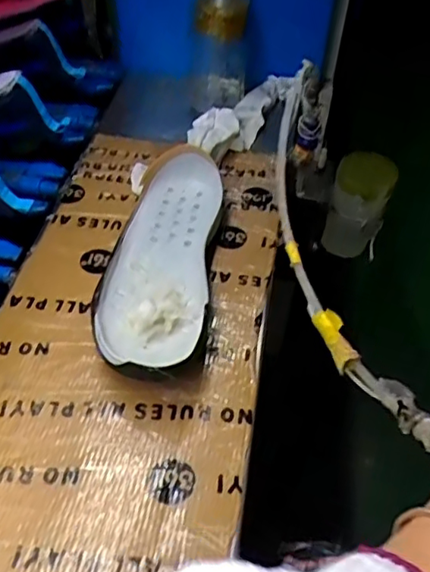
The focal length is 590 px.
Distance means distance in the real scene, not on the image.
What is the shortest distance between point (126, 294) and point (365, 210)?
1.207 feet

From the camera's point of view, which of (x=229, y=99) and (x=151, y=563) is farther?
(x=229, y=99)

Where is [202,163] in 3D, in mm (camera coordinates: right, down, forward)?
(-13, -126, 595)

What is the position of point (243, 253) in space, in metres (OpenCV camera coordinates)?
(0.029, -0.032, 0.580)

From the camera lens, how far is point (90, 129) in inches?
31.28

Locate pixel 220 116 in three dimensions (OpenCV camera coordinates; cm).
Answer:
(0.6, -19.9, 67.8)

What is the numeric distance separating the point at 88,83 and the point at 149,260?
1.430ft

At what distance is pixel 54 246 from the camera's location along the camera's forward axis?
1.892 feet

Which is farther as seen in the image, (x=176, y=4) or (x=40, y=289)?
(x=176, y=4)

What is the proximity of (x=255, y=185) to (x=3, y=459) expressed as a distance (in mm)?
378

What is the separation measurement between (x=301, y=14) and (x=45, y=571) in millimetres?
634

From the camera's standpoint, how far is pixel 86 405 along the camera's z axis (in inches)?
18.11

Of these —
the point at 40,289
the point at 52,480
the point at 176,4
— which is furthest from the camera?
the point at 176,4

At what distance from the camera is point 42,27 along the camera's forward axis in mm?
764

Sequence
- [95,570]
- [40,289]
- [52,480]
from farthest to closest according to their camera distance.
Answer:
1. [40,289]
2. [52,480]
3. [95,570]

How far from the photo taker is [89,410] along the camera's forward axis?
0.457 m

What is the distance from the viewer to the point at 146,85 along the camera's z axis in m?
0.747

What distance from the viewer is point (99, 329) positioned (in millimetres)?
468

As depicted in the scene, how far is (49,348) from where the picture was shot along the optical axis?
1.623ft

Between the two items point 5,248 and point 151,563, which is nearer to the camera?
point 151,563

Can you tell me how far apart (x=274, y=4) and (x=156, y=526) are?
605 mm

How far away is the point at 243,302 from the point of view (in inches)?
21.16

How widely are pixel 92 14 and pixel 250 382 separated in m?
0.620
